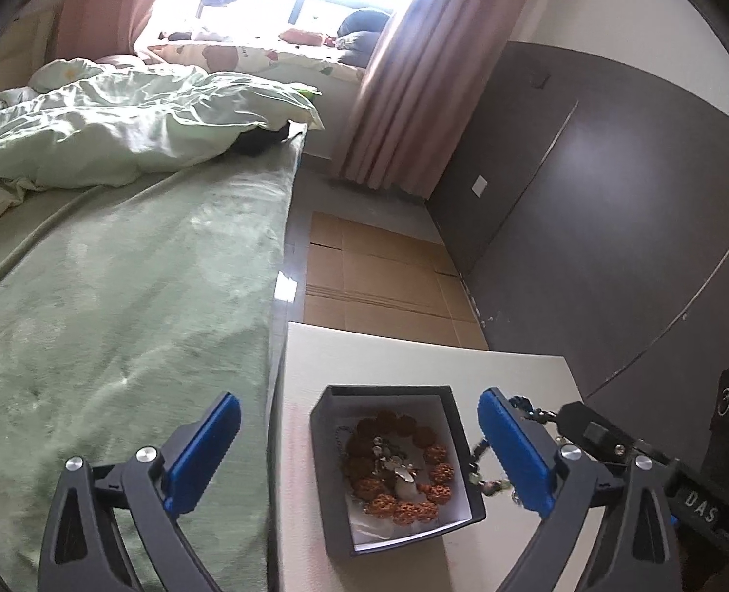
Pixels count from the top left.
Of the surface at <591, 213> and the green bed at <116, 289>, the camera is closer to the green bed at <116, 289>.
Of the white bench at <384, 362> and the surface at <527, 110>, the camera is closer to the white bench at <384, 362>.
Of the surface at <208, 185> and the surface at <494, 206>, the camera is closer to the surface at <208, 185>.
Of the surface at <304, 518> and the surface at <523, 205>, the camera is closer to the surface at <304, 518>.
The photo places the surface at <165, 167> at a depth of thirty-nine centimetres.
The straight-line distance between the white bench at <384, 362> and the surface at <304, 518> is eighteen centimetres.
